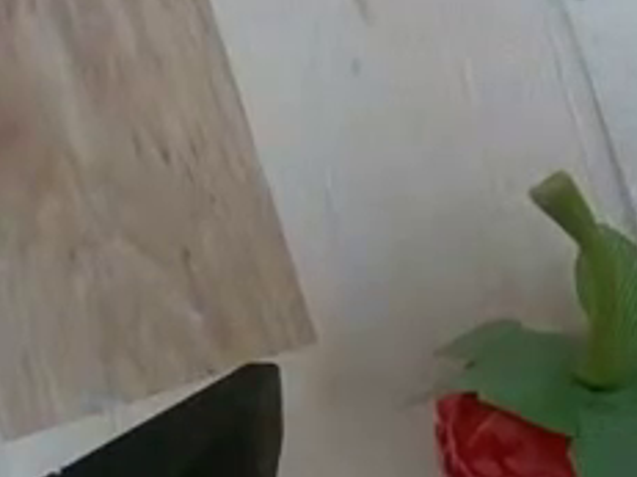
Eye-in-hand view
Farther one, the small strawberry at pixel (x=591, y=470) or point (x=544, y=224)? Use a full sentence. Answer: Of the small strawberry at pixel (x=591, y=470) and point (x=544, y=224), the more distant from the viewpoint is point (x=544, y=224).
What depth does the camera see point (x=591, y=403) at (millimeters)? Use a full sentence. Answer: Point (x=591, y=403) is at a depth of 85 mm.
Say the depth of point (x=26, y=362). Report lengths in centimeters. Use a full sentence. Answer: In camera coordinates, point (x=26, y=362) has a depth of 12.7 cm.
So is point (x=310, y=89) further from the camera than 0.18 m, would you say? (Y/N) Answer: N
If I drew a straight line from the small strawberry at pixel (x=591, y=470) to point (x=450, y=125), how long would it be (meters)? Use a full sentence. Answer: The segment joining the small strawberry at pixel (x=591, y=470) and point (x=450, y=125) has a length of 0.051 m.
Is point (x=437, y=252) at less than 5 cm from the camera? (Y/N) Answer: N
